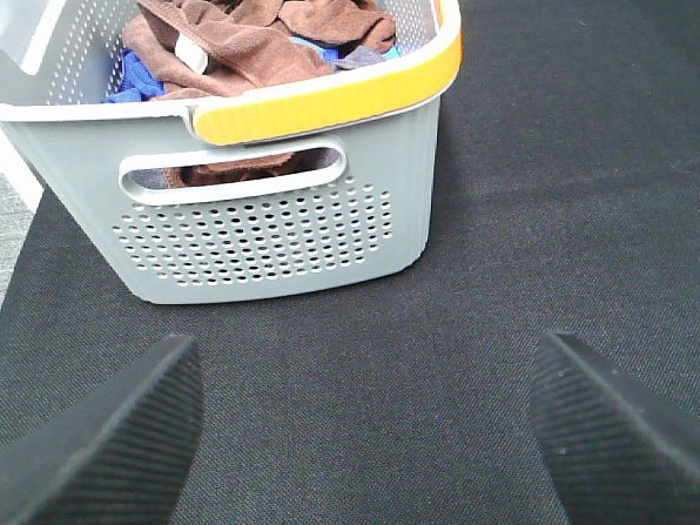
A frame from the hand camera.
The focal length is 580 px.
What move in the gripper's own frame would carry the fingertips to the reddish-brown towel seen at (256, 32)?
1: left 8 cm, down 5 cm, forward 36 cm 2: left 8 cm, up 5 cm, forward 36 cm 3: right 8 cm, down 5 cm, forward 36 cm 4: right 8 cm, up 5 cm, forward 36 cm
2: left 8 cm, up 5 cm, forward 36 cm
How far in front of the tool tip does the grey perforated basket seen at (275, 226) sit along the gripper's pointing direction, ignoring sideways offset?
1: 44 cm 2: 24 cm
2: 24 cm
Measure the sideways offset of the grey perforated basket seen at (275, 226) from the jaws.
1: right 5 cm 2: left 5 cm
2: left 5 cm
